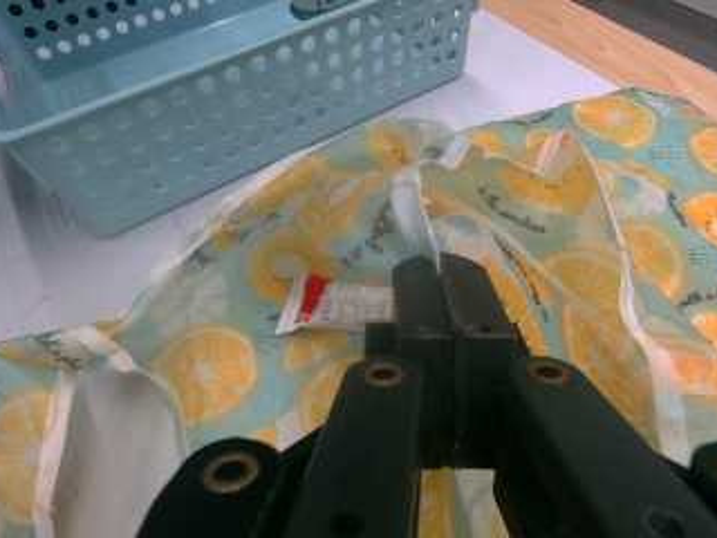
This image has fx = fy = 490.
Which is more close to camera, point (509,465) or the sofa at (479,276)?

Not in this picture.

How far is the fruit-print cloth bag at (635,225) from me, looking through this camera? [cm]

Around 25 cm.

